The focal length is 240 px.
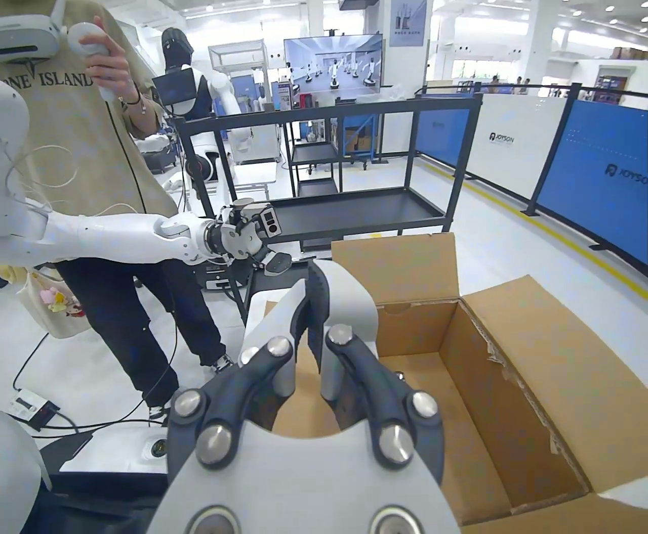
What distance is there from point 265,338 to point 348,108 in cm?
68.7

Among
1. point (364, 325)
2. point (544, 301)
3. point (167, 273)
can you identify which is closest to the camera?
point (364, 325)

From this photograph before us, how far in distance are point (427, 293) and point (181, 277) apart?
29.94 inches

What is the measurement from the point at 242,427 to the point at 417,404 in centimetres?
4.6

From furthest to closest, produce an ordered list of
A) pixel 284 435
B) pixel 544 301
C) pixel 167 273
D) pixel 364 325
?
pixel 167 273
pixel 544 301
pixel 284 435
pixel 364 325

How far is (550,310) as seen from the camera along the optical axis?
0.347m

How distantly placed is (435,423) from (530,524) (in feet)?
0.879

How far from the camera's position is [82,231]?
41.8 cm

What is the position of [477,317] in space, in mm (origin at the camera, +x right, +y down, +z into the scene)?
(260, 79, 392)

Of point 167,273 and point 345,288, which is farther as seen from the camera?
point 167,273

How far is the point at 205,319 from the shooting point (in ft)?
3.028

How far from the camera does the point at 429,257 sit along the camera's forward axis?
1.433ft

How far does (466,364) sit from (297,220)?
0.621m

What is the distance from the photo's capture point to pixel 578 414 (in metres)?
0.252

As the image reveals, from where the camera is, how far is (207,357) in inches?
38.00

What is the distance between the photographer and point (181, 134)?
0.608m

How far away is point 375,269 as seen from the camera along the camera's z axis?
0.436 m

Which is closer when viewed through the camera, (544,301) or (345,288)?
(345,288)

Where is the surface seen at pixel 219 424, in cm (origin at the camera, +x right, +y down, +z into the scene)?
(-2.4, 3.9, 6.0)

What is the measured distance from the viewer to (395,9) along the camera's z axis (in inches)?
104.74

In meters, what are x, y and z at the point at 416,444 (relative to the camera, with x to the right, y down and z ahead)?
(0.025, 0.044, 0.061)

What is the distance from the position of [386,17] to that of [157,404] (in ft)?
14.007
